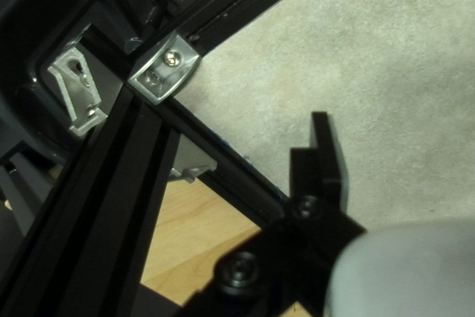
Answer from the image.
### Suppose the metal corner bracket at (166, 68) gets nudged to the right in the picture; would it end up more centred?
yes

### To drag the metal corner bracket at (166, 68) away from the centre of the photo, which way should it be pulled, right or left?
left

